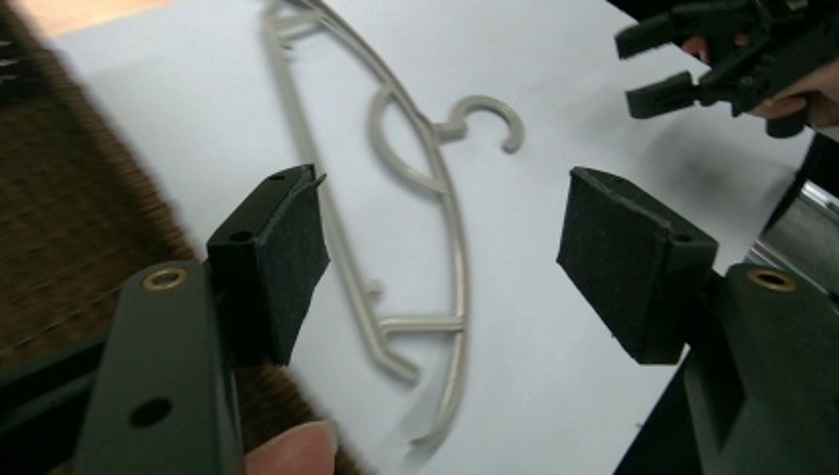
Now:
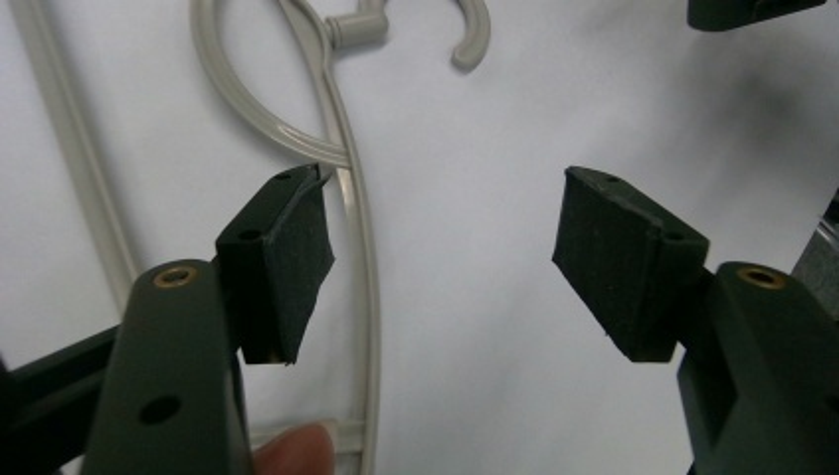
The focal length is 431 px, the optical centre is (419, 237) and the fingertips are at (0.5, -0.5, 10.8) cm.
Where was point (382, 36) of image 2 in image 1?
[464, 134]
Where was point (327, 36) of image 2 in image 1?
[435, 131]
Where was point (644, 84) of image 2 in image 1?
[619, 162]
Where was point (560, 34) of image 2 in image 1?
[566, 134]
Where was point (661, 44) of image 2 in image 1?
[629, 141]
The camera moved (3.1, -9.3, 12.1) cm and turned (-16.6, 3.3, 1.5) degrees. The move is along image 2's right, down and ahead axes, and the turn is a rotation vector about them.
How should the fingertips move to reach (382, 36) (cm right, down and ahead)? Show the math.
Match in image 1: (464, 134)
Lens distortion: small
Corrected for the turn = (464, 134) rotated by (16.6, -3.3, -1.5) degrees = (438, -12)
Disparity in x = 438 - 382 = 56 px
Pixels from centre = 438 - 419 = 19 px
Depth = (focal length * move right - pixels from centre * move ahead) / disparity = (431 * 3.1 - 19 * 12.1) / 56 = (1336.1 - 229.9) / 56 = 1106.2 / 56 = 19.8 cm
Right of the camera = (x - centre x) * depth / focal length = (382 - 419) * 19.8 / 431 = -1.7 cm
Down from the camera = (y - centre y) * depth / focal length = (36 - 237) * 19.8 / 431 = -9.2 cm
Offset = (right, down, depth) - fingertips = (-1.7, -9.2, 19.8) - (0.5, -0.5, 10.8) = (-2.2, -8.7, 9.0) cm
Would the fingertips close on that exact spot? no
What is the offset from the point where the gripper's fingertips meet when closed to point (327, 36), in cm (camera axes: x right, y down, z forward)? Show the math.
Match in image 1: (435, 131)
Lens distortion: small
Corrected for the turn = (435, 131) rotated by (16.6, -3.3, -1.5) degrees = (406, -16)
Disparity in x = 406 - 327 = 79 px
Pixels from centre = 406 - 419 = -13 px
Depth = (focal length * move right - pixels from centre * move ahead) / disparity = (431 * 3.1 - (-13) * 12.1) / 79 = (1336.1 - (-157.3)) / 79 = 1493.4 / 79 = 18.9 cm
Right of the camera = (x - centre x) * depth / focal length = (327 - 419) * 18.9 / 431 = -4.0 cm
Down from the camera = (y - centre y) * depth / focal length = (36 - 237) * 18.9 / 431 = -8.8 cm
Offset = (right, down, depth) - fingertips = (-4.0, -8.8, 18.9) - (0.5, -0.5, 10.8) = (-4.5, -8.3, 8.1) cm
Would the fingertips close on that exact spot? no
